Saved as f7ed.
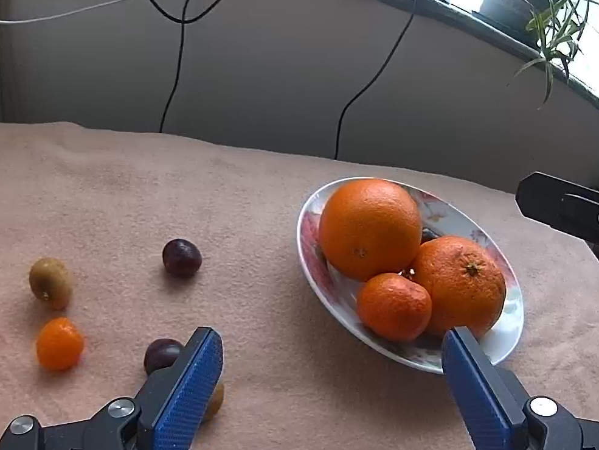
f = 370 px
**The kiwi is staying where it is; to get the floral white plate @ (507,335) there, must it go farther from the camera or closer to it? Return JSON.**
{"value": "closer"}

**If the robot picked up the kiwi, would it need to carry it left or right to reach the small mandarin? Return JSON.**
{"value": "right"}

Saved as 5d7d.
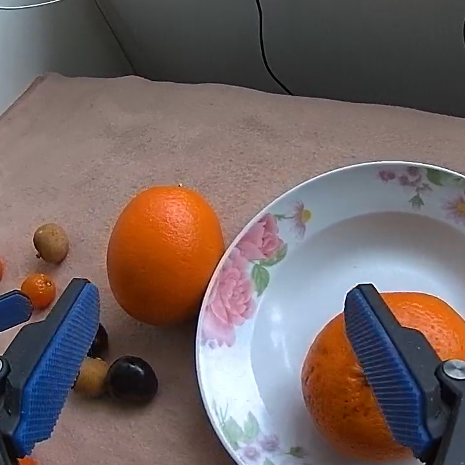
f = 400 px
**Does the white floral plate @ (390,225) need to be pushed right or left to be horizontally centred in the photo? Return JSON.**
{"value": "left"}

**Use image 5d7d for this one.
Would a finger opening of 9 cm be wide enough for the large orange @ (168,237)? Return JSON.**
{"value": true}

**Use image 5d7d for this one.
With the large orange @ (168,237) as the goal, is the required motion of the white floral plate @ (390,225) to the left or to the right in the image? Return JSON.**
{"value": "left"}

